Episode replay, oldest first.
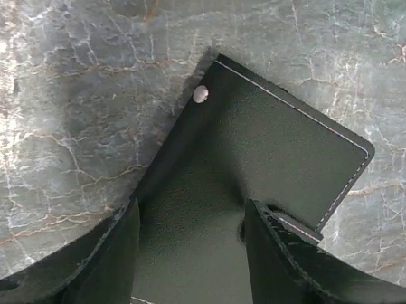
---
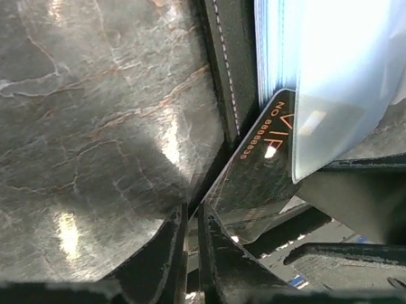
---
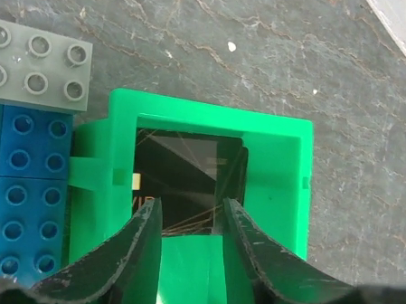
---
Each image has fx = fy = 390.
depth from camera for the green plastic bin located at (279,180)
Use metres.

0.226 metres

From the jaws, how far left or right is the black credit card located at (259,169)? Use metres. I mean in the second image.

right by 0.026 metres

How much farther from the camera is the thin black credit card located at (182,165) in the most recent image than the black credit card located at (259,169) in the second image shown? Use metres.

0.072 metres

